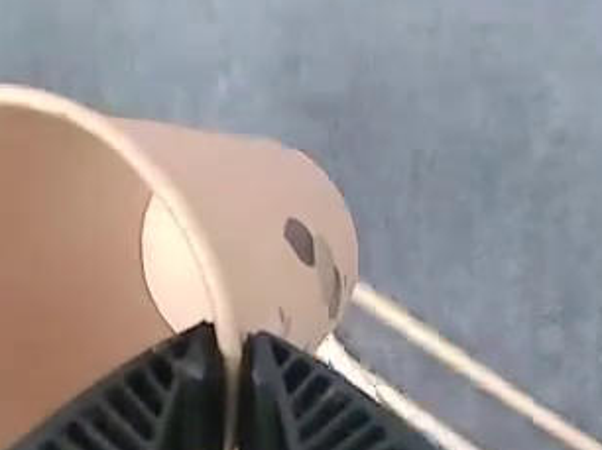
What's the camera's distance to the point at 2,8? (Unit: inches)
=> About 14.2 inches
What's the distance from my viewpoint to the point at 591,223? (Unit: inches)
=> About 13.6 inches
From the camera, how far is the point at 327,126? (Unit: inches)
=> About 13.7 inches
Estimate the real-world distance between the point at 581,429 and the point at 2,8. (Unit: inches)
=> About 10.9 inches
